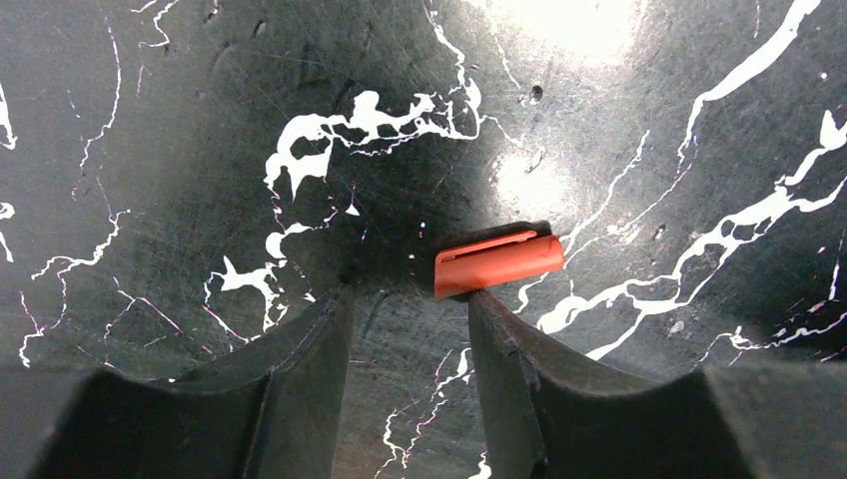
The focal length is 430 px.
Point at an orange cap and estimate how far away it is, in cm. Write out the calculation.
Position in the image: (486, 263)
Edge pixels: (435, 276), (561, 244)
Apparent size = sqrt((561 - 435)**2 + (276 - 244)**2) = 130 px
True size ~ 4.1 cm
Distance = focal length * true size / apparent size = 430 * 4.1 / 130 = 13.6 cm
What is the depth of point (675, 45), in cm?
10.9
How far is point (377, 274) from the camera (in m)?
0.145
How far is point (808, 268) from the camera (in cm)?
14.8
